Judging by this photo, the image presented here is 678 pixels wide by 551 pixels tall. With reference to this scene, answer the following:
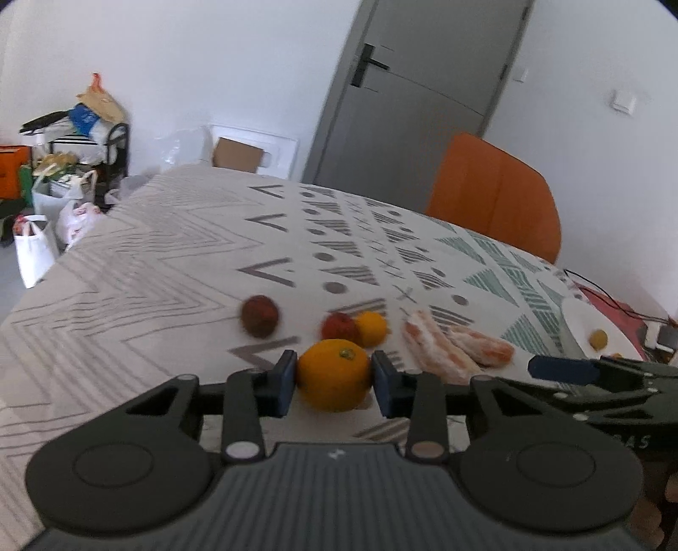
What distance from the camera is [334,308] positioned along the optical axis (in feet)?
0.733

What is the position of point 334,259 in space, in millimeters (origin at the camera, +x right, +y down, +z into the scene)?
(-2, -21, 279)

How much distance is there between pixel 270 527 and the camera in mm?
39

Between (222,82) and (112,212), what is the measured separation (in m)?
1.370

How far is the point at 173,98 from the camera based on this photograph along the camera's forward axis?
1217 mm

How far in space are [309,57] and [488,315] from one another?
145.3 centimetres

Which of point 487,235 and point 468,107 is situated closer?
point 487,235

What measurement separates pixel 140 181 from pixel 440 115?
1.539 metres

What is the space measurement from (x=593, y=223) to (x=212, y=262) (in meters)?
1.179

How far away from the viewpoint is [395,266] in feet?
0.979

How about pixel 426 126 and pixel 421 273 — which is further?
pixel 426 126

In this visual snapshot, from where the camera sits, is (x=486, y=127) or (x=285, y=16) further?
(x=486, y=127)

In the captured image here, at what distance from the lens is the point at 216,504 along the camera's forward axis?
4.2cm

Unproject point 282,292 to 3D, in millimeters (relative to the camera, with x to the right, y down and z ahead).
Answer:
(-38, 6, 222)

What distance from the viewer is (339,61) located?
122.2 cm

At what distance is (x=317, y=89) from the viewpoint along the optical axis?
1.307 meters

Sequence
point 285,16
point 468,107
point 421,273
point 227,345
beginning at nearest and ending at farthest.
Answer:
point 227,345 < point 421,273 < point 285,16 < point 468,107

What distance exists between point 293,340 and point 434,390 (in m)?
0.117

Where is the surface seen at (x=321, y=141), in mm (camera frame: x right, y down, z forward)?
(-75, -709, 1465)

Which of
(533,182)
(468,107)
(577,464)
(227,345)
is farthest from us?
(468,107)

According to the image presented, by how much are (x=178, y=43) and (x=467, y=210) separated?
149.8 cm

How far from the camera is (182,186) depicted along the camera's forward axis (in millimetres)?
315

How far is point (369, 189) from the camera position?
1.638 metres
